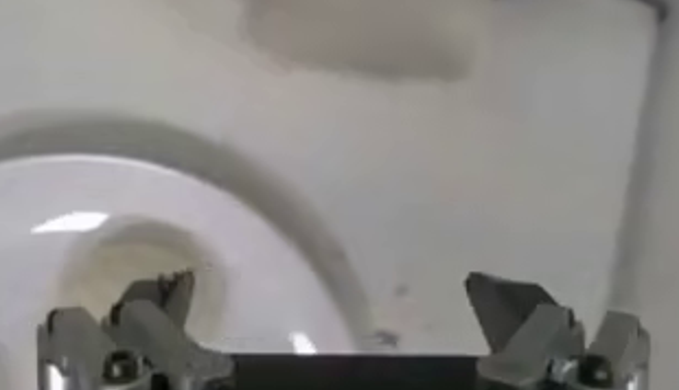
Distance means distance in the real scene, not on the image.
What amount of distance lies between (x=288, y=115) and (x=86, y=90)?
0.380ft

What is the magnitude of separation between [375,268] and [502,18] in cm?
18.4

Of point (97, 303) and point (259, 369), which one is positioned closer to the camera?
point (259, 369)

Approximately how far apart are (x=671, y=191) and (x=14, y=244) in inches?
15.85

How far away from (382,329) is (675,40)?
11.38 inches

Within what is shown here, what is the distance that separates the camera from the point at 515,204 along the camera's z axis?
474mm

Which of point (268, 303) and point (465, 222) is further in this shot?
point (465, 222)

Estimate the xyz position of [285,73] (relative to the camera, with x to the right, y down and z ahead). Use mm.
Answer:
(-33, -73, 423)

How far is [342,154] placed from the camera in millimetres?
435

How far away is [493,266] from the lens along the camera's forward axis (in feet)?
1.536

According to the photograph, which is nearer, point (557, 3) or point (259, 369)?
point (259, 369)

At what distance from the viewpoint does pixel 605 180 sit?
19.45 inches

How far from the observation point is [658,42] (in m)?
0.510

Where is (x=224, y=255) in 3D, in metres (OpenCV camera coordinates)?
(-0.064, 0.032, 0.398)

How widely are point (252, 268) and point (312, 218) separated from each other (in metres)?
0.049

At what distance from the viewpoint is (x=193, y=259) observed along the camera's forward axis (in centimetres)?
39.5

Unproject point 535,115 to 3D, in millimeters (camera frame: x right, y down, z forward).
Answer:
(129, -54, 478)

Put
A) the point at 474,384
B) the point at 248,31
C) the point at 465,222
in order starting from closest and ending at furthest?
the point at 474,384, the point at 248,31, the point at 465,222

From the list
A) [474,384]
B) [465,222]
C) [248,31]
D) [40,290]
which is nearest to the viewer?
[474,384]

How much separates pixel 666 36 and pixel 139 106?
1.206ft

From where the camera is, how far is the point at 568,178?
48.6cm

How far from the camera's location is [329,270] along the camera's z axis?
43.2 centimetres

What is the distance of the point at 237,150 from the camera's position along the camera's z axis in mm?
413
